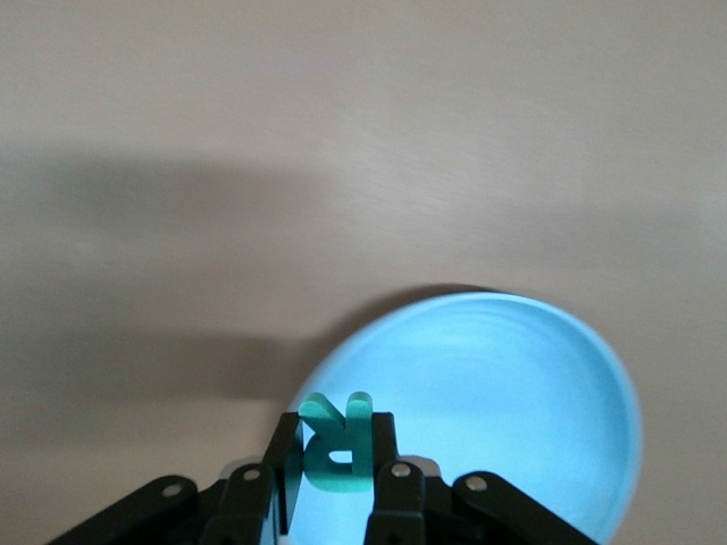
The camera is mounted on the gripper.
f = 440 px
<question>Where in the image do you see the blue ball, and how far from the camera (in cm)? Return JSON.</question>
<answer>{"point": null, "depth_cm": null}</answer>
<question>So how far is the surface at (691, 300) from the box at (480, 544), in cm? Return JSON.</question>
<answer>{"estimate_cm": null}</answer>
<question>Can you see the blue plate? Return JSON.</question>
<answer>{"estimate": true}</answer>
